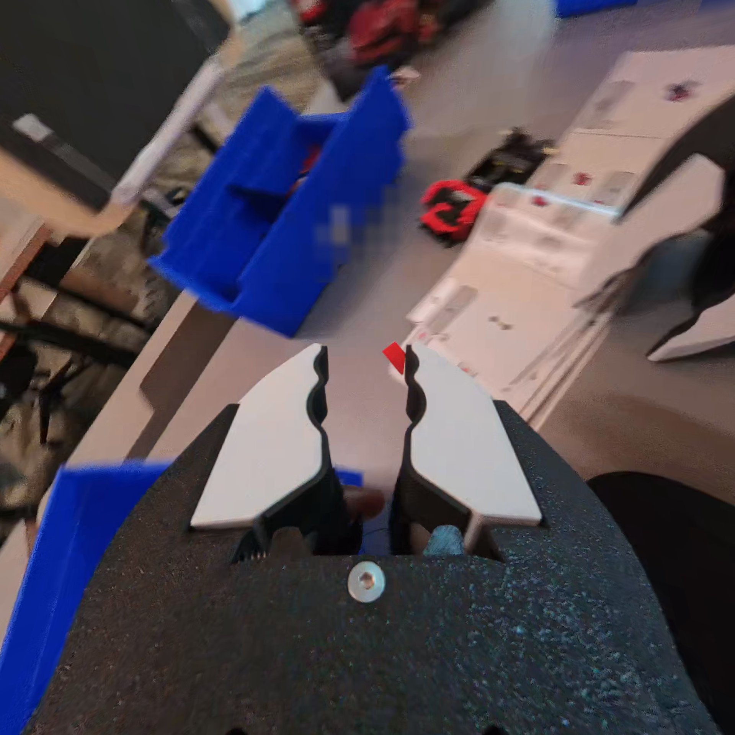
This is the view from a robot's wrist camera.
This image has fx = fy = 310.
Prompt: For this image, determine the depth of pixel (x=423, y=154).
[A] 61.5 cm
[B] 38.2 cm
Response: [B]

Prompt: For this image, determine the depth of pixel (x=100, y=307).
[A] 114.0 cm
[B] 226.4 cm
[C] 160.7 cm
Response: [C]

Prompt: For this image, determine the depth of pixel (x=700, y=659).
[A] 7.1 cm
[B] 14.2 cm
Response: [B]

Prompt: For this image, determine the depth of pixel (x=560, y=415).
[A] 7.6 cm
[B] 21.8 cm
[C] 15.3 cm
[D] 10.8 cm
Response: [B]

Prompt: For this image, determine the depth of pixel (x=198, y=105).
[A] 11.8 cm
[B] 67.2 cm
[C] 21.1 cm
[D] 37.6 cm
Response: [D]

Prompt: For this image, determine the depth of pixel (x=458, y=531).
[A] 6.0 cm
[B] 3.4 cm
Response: [A]

